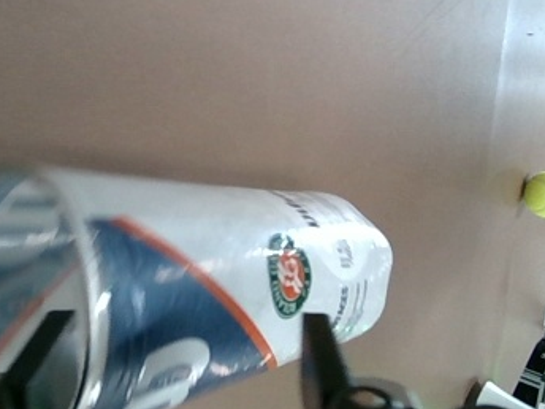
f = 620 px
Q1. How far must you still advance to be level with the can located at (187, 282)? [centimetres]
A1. about 0.7 centimetres

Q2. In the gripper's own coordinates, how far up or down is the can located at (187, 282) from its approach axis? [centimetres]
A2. 2.0 centimetres up

